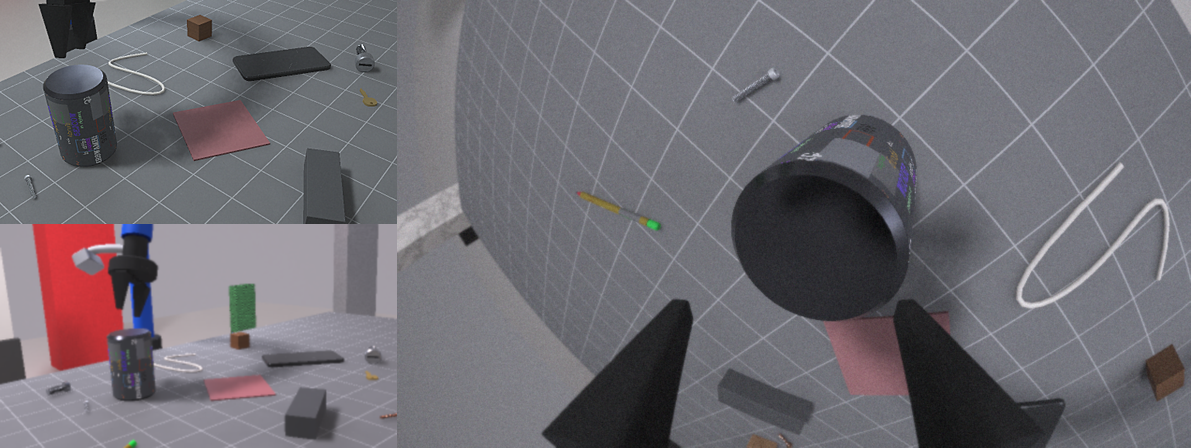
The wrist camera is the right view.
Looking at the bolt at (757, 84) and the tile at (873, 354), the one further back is the tile.
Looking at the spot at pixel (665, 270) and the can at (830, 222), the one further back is the spot at pixel (665, 270).
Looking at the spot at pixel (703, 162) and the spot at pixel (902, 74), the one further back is the spot at pixel (703, 162).
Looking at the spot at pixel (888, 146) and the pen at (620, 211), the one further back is the pen at (620, 211).
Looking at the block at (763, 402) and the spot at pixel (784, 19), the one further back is the block at (763, 402).
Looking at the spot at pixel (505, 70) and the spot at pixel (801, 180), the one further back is the spot at pixel (505, 70).
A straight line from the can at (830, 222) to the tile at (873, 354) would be 21.5 centimetres long.
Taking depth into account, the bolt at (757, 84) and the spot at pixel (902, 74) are 9.4 centimetres apart.
